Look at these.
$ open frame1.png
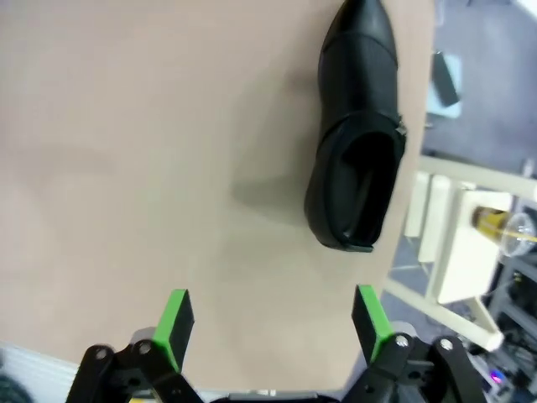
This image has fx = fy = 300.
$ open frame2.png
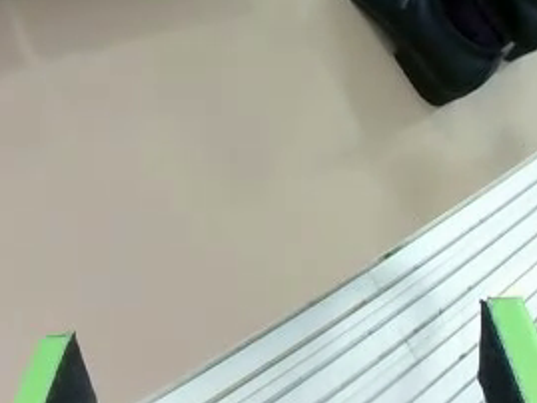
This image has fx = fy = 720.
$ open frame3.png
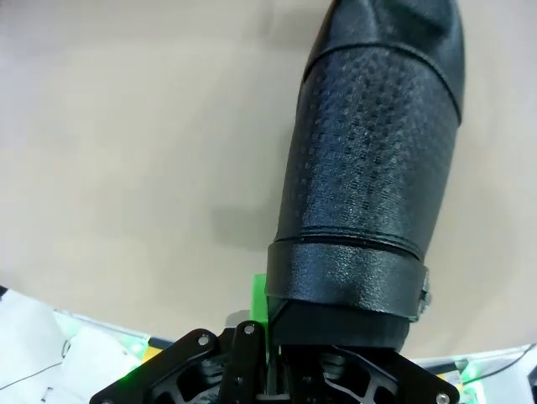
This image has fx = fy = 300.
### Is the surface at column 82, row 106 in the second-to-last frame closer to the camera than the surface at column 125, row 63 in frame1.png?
No.

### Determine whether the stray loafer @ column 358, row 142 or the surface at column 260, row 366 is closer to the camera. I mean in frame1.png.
stray loafer @ column 358, row 142

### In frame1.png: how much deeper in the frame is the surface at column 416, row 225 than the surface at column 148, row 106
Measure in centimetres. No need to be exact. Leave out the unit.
88

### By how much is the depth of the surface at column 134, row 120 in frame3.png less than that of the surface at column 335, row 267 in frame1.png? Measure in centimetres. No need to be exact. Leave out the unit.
19

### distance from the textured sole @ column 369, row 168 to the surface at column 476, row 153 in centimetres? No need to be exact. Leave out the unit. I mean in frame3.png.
11

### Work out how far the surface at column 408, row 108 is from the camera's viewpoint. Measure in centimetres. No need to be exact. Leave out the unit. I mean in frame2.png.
71

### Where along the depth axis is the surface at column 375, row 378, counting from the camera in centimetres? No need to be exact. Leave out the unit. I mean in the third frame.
8

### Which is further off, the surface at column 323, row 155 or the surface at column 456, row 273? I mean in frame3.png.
surface at column 456, row 273

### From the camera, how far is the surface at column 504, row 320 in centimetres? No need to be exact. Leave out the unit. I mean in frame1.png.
143

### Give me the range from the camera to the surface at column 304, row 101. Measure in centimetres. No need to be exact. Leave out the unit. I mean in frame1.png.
30

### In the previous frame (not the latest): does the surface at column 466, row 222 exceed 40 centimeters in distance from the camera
Yes.

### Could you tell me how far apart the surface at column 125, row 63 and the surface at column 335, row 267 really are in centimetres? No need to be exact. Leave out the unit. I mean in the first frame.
34

